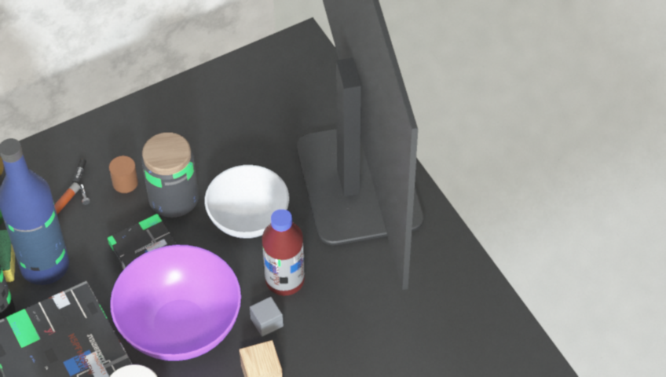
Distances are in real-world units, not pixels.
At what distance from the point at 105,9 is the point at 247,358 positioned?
75.8 cm

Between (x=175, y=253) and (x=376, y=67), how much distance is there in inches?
18.66

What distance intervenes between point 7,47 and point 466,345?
0.944 m

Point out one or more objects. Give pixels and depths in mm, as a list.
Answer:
- bottle (283,254): 2226 mm

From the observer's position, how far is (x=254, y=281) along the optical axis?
233.3cm

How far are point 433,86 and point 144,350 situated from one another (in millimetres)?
1560

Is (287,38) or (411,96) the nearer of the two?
(287,38)

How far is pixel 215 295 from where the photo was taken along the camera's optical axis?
229.9 cm

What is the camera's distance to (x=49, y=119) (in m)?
2.776

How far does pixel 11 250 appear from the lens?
233.2 centimetres

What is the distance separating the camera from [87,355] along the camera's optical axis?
2197 millimetres

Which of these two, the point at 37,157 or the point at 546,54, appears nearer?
the point at 37,157

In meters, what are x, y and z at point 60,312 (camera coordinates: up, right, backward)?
(-0.182, -0.401, -2.239)

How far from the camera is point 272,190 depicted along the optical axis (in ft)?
7.894

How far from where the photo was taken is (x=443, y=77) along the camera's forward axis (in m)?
3.600

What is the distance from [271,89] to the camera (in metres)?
2.554

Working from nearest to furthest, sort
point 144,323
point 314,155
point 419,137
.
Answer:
point 144,323, point 314,155, point 419,137

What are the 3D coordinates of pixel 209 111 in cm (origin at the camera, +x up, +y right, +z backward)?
(12.7, -20.6, -252.7)
